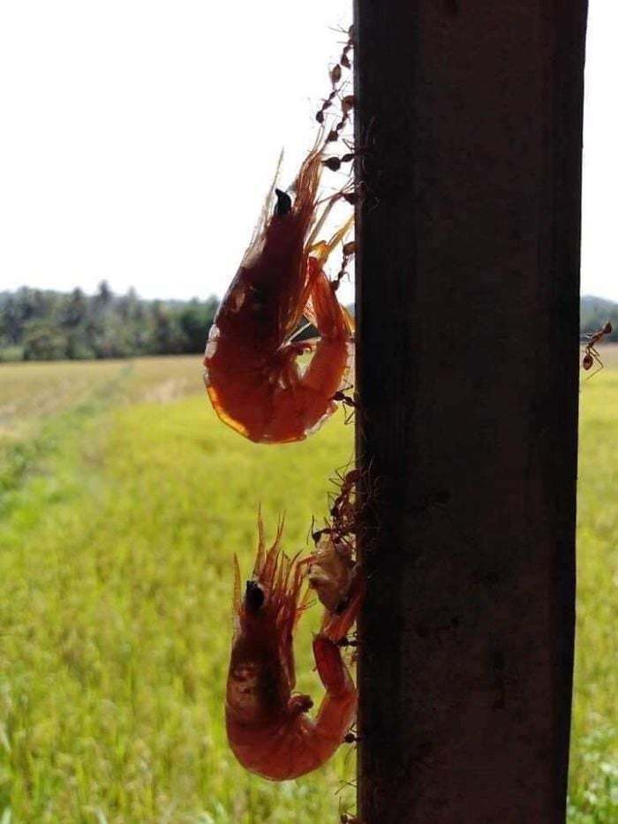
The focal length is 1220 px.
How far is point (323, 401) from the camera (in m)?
0.227
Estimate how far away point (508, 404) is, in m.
0.198
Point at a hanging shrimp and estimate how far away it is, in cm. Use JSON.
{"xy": [273, 323], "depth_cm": 22.6}
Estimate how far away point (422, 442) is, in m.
0.198
